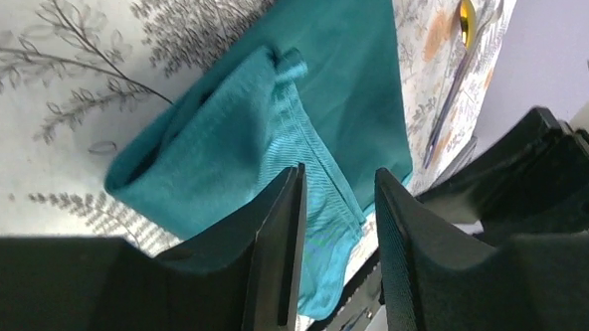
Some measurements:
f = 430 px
jaw tips to the teal cloth at pixel (246, 137) forward along the tool axis (centimeters):
2.1
lateral gap from the fingertips to the teal cloth at pixel (246, 137) (centimeters; positive means left):
+3.6
